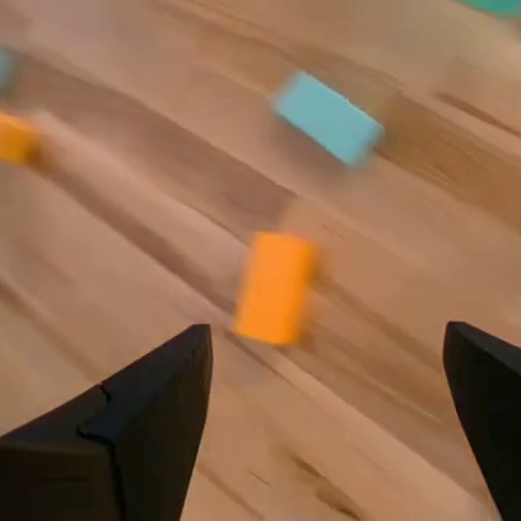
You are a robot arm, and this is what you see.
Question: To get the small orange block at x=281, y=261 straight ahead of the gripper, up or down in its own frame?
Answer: In gripper coordinates, the vertical direction toward the small orange block at x=281, y=261 is down.

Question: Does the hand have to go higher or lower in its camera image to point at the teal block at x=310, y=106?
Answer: Shift up.

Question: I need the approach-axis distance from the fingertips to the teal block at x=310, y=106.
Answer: Looks like 201 mm.

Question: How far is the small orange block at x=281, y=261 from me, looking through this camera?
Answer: The camera is 266 mm from the small orange block at x=281, y=261.

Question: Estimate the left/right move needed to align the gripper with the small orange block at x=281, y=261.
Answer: Just about 15 mm to the left.

